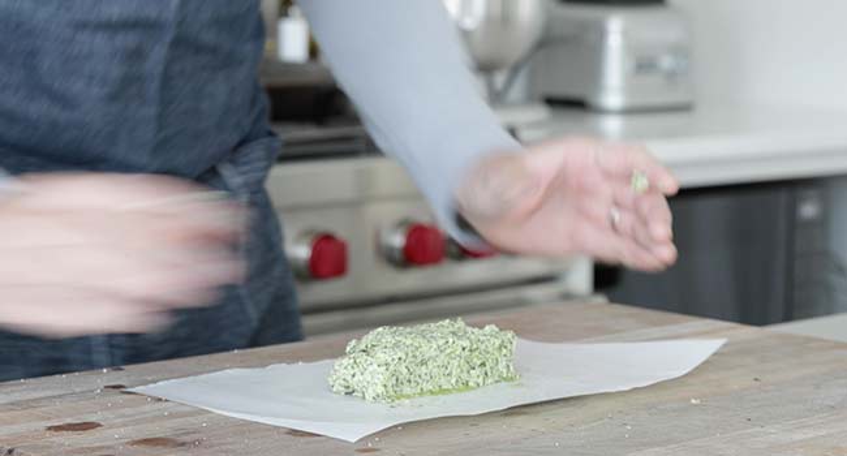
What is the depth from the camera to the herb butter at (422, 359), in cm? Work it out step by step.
Edge pixels: (330, 371), (516, 349)
Physical size parallel to the image plane ≈ 13.4 cm
Apparent size = sqrt((516 - 330)^2 + (371 - 349)^2) = 187 px
Focal length ≈ 2080 px
Depth = focal length * physical size / apparent size = 2080 * 13.4 / 187 = 149.0 cm
